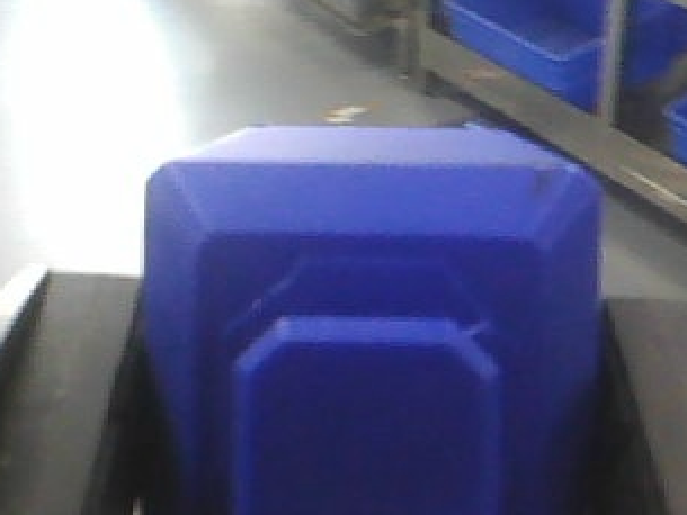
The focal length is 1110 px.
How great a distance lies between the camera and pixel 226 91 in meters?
2.53

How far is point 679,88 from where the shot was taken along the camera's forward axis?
6.972 ft

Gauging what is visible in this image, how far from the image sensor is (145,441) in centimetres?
10.1

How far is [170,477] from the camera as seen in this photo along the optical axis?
10.0 centimetres

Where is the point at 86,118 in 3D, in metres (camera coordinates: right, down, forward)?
(-0.557, -0.303, 2.399)

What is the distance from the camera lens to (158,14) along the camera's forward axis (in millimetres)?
2945

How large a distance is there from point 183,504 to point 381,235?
3.0 cm

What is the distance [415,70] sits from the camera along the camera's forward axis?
2.57 meters

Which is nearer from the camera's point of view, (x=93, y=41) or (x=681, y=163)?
(x=681, y=163)

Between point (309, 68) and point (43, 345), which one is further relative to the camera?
point (309, 68)

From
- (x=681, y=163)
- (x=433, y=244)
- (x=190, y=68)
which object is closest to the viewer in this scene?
(x=433, y=244)

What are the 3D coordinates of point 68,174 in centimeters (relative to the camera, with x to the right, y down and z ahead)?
(-54.1, -16.4, 219.1)

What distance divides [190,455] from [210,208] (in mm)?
21

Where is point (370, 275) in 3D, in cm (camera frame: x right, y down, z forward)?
(0.2, 0.1, 9.2)

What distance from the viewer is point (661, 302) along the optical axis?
0.349ft

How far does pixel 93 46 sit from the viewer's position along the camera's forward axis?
9.029 ft

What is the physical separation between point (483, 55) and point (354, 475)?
2343 mm

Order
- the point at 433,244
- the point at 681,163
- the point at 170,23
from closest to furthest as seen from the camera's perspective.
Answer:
the point at 433,244 → the point at 681,163 → the point at 170,23

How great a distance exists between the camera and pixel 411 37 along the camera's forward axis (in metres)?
2.55

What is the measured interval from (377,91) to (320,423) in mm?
2482

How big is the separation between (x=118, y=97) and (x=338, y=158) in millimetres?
2468

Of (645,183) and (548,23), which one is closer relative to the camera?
(645,183)

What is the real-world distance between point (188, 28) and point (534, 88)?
1034 mm
